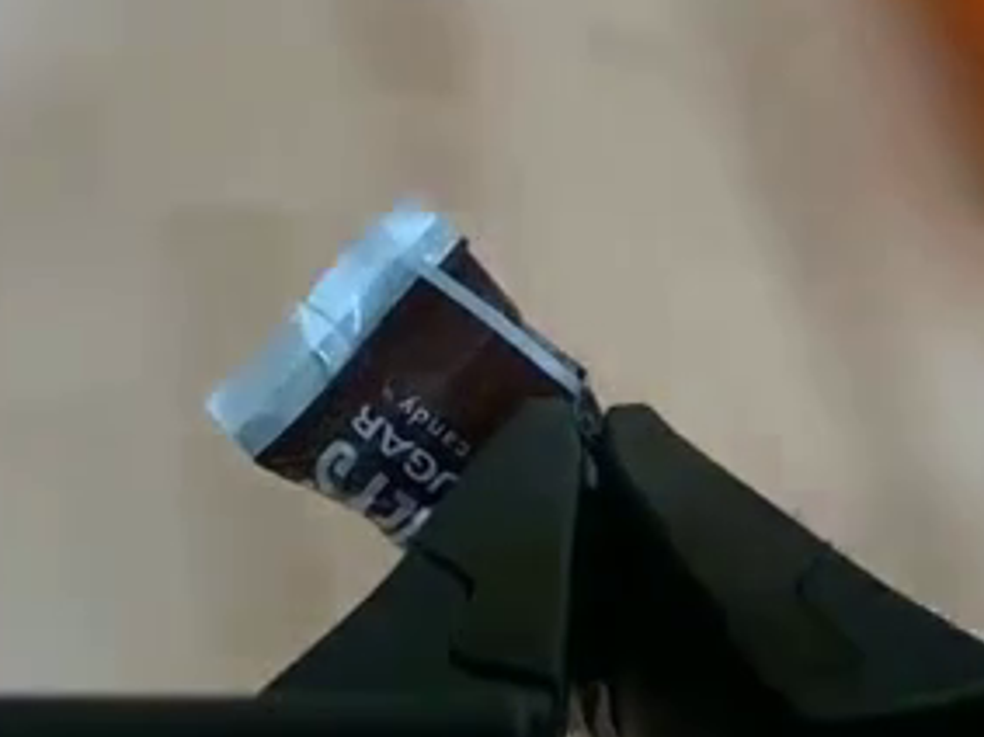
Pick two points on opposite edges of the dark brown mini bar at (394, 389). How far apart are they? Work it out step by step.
Real size ≈ 2.6 cm
Endpoints: (292, 482), (501, 293)
Size in pixels = √((501 - 292)² + (482 - 293)²) = 282 px
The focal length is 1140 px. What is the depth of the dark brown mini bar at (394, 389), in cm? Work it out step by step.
Distance = focal length × real size / size in pixels = 1140 × 2.6 / 282 = 10.5 cm
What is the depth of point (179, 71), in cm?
27.3
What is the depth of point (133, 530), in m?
0.230
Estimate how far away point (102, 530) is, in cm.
22.8
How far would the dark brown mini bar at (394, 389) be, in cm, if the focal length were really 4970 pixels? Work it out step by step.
Distance = focal length × real size / size in pixels = 4970 × 2.6 / 282 = 45.8 cm
